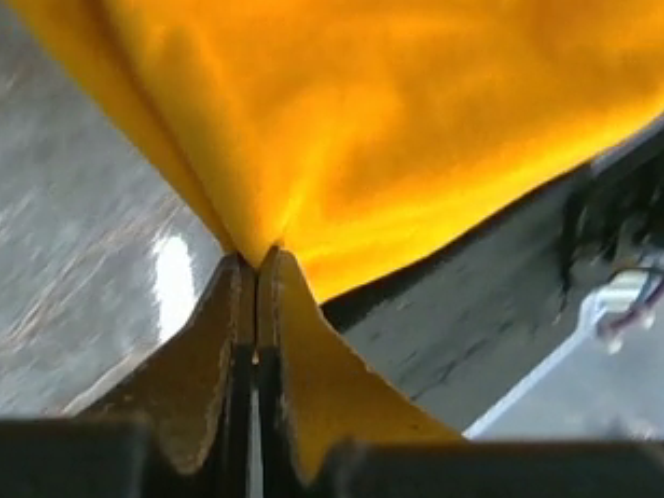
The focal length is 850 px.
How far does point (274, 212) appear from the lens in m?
0.15

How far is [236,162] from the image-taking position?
146 millimetres

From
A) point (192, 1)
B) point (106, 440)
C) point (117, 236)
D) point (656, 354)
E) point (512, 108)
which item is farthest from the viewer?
point (656, 354)

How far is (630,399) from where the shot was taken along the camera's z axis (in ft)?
2.10

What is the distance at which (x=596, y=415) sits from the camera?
23.40 inches

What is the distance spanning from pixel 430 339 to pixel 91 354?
0.18 m

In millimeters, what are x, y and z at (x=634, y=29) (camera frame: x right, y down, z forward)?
(75, -55, 211)

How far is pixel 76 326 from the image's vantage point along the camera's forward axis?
224mm

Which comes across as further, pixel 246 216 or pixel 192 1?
pixel 192 1

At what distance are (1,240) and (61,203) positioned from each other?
1.7 cm

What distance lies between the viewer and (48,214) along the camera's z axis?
0.20 m

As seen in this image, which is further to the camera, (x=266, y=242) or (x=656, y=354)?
(x=656, y=354)

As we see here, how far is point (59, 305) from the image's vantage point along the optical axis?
21.8 centimetres

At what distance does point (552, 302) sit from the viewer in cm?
46.6

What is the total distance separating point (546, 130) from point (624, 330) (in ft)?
1.32

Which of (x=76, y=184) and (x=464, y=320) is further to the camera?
(x=464, y=320)

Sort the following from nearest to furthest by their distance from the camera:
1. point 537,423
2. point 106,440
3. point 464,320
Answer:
1. point 106,440
2. point 464,320
3. point 537,423

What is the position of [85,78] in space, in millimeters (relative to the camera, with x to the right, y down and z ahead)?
(-48, -33, 159)

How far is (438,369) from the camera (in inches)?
15.42

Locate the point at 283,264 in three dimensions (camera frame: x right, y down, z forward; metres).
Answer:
(-0.008, 0.002, 0.138)

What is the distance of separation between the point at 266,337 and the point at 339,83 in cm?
8.0

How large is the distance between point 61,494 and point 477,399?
41.7 cm

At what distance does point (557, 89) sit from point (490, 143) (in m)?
0.03
